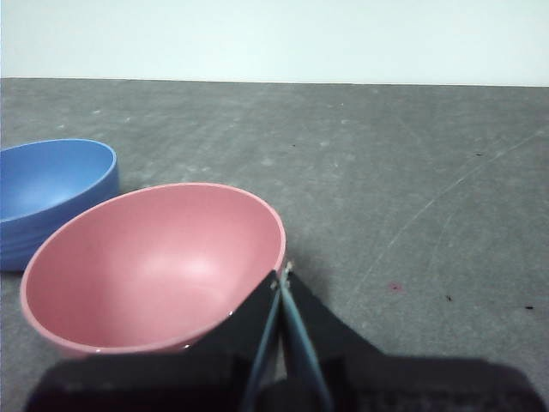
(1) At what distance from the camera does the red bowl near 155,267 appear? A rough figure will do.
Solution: About 288 mm.
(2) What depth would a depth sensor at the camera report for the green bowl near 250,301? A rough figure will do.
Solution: I'd need a view that shows the green bowl, and this one doesn't.
